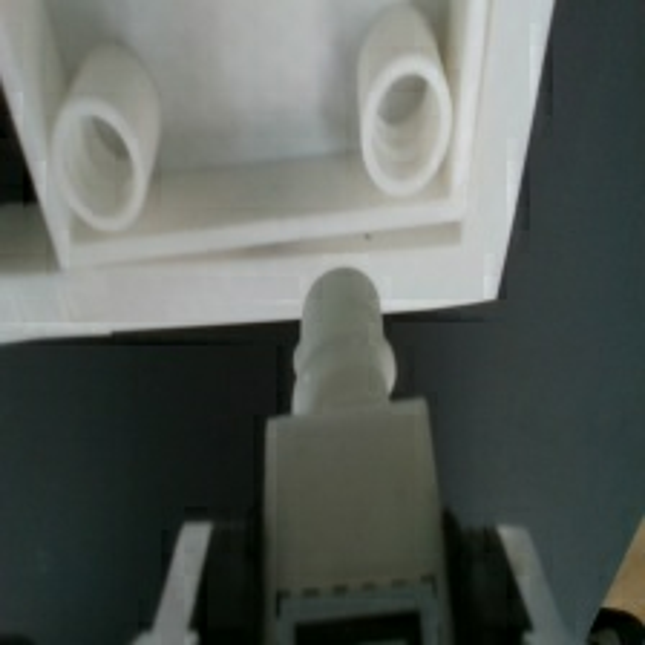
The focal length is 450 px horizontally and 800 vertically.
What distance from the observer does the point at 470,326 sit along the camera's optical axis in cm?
24.9

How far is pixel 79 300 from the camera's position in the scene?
195 millimetres

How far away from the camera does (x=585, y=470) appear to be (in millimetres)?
303

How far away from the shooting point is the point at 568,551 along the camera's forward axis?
34.2 centimetres

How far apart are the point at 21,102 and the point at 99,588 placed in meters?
0.24

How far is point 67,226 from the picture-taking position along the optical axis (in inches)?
7.15

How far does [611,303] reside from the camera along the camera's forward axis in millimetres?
246

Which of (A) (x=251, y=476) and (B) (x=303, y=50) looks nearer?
(B) (x=303, y=50)

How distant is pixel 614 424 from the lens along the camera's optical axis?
0.29m

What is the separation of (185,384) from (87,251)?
0.08 m

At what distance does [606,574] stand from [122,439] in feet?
1.18

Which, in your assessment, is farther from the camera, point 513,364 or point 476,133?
point 513,364

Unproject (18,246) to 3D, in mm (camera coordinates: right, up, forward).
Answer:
(-132, 17, 195)

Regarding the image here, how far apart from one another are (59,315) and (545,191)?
22.3cm

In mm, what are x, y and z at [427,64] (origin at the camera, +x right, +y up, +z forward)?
(36, 51, 165)

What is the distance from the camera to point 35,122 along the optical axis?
0.538 ft

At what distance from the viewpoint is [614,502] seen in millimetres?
320

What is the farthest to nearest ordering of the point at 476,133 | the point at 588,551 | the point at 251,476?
the point at 588,551 > the point at 251,476 > the point at 476,133

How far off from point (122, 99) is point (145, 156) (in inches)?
0.54

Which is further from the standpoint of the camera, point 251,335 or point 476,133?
point 251,335

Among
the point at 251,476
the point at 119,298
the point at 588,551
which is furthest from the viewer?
the point at 588,551

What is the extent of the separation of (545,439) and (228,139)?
8.69 inches

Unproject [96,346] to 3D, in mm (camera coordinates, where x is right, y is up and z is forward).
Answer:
(-123, -9, 244)
